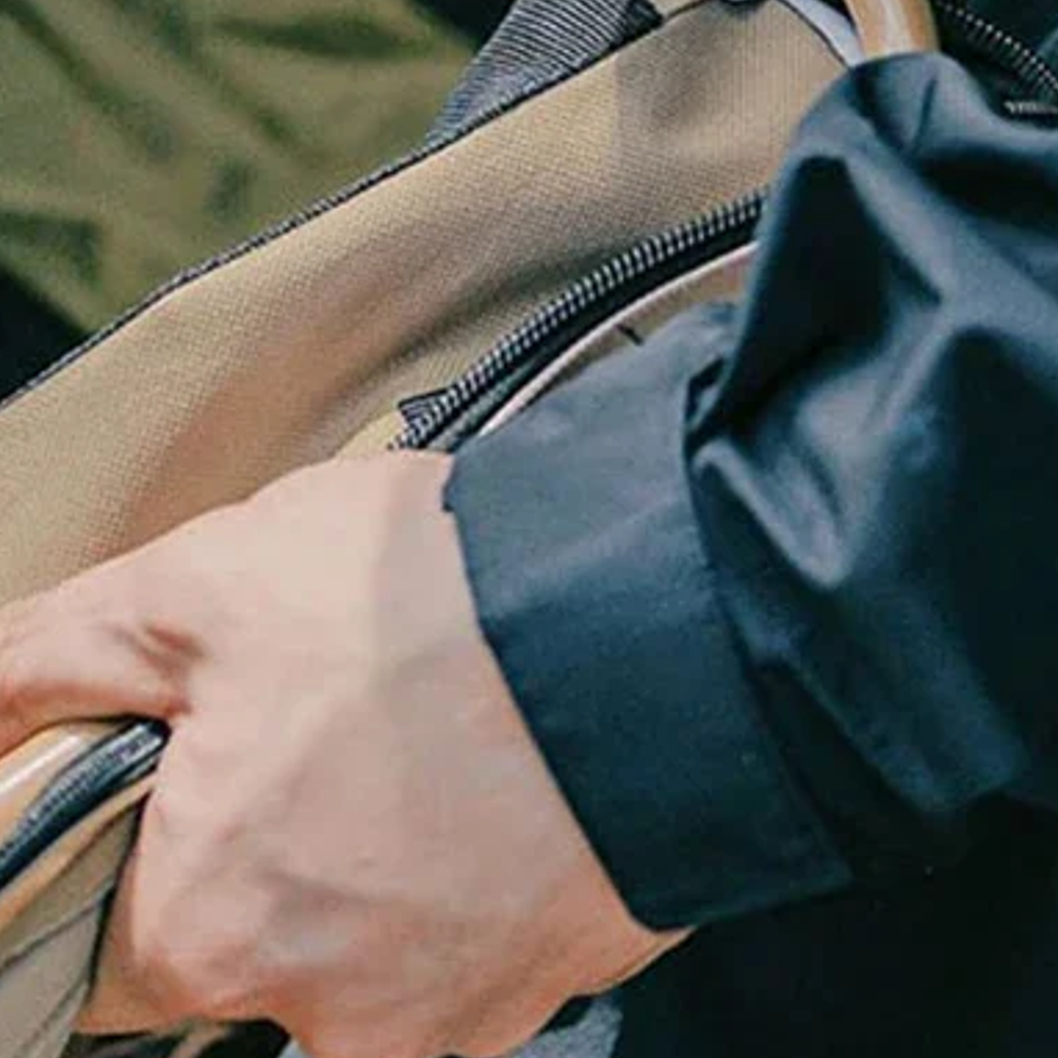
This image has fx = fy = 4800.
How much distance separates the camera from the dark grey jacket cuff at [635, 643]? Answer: 755 millimetres
